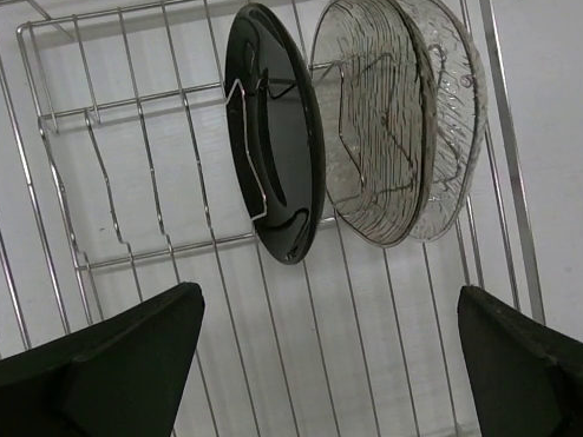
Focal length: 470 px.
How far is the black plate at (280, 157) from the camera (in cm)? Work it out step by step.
True span ≈ 14.0 cm
Opposite edges: (259, 5), (292, 263)
Span in the image = √((292 - 259)² + (263 - 5)²) = 260 px
Depth = focal length · true span / span in the image = 470 · 14.0 / 260 = 25.3 cm
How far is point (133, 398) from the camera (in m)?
0.10
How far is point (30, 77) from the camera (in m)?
0.34
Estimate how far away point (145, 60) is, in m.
0.34
